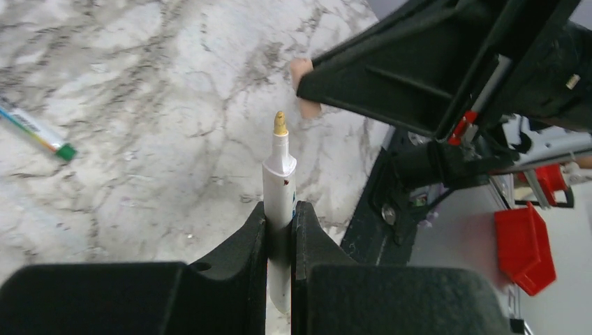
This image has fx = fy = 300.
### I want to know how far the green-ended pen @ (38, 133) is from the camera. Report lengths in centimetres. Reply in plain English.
Estimated at 18.2 centimeters.

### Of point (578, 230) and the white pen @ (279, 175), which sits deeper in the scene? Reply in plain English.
My answer is point (578, 230).

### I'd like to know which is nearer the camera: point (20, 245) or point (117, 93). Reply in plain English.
That's point (20, 245).

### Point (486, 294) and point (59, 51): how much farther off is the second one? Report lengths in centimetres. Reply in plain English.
Close to 17.3 centimeters.

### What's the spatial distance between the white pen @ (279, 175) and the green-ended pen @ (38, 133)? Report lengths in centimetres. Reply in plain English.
They're about 17.3 centimeters apart.

